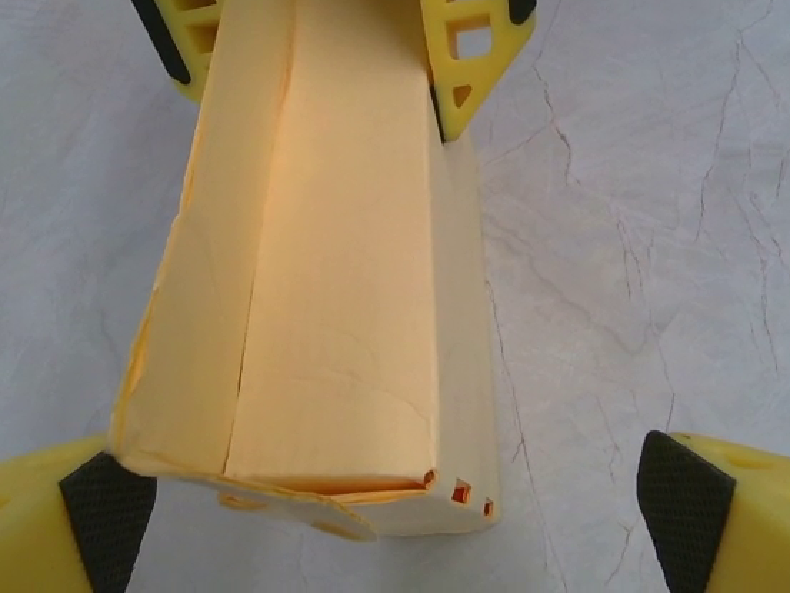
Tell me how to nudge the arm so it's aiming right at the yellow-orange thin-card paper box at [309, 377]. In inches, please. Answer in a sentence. Go 0.6 inches left and 0.2 inches up.
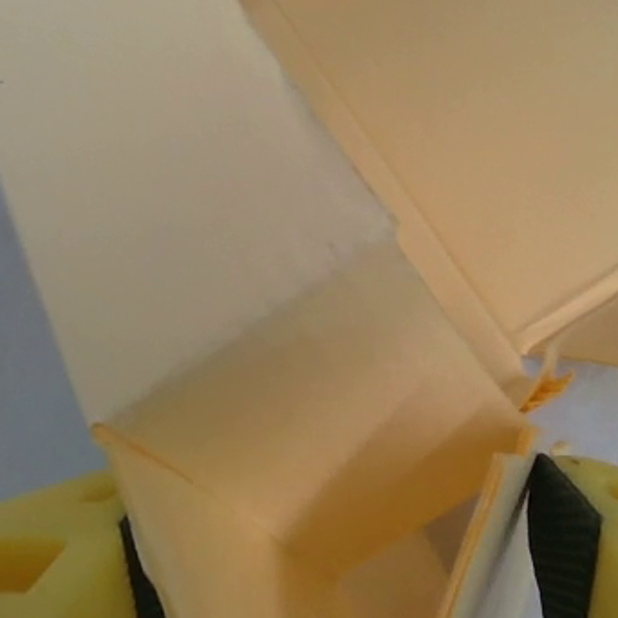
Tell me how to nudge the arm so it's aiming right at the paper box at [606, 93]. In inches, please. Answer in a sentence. Go 2.6 inches right and 0.9 inches up.
